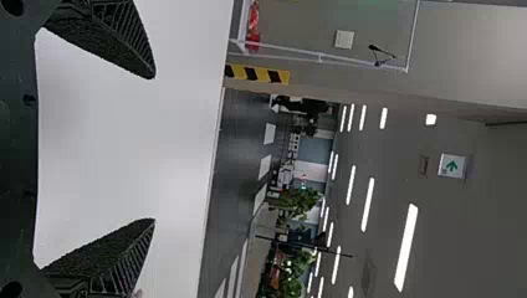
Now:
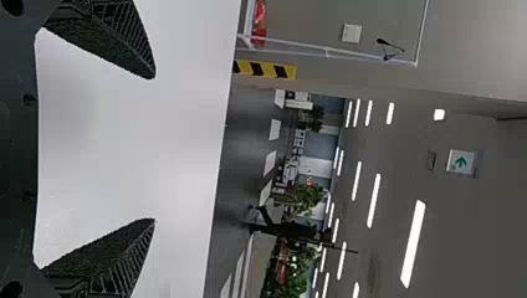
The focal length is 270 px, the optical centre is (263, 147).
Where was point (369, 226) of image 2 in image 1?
[363, 230]
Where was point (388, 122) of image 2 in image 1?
[381, 127]
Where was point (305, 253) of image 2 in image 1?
[299, 258]
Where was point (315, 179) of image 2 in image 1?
[309, 183]
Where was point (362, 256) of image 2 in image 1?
[356, 260]
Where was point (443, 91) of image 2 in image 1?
[433, 96]
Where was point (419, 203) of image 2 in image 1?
[412, 206]
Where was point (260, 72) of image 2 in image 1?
[254, 77]
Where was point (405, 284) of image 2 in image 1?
[399, 288]
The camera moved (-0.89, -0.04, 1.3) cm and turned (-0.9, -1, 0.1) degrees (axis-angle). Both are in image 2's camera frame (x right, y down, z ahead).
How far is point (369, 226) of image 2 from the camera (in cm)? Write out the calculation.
Same point in image 1: (363, 230)
Lens distortion: small
With the camera's turn undone = (363, 230) rotated by (0.9, 1, -0.1) degrees = (368, 226)
Disparity in x = 368 - 369 = -1 px, too small to triangulate
Depth by eye ≈ 616.1 cm
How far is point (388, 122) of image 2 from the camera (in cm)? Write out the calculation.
Same point in image 1: (381, 127)
Lens distortion: small
With the camera's turn undone = (381, 127) rotated by (0.9, 1, -0.1) degrees = (387, 122)
Disparity in x = 387 - 388 = -1 px, too small to triangulate
Depth by eye ≈ 603.8 cm
